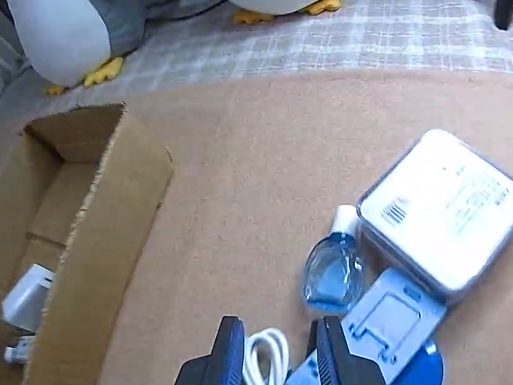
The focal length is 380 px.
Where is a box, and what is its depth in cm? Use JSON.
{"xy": [105, 246], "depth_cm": 21.5}
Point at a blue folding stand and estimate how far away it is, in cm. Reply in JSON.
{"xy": [392, 320], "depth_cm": 16.4}
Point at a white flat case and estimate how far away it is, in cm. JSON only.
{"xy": [444, 209], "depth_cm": 17.0}
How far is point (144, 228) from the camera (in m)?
0.250
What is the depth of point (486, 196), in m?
0.165
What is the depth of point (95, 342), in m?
0.217
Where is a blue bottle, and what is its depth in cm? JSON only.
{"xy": [330, 274], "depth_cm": 19.0}
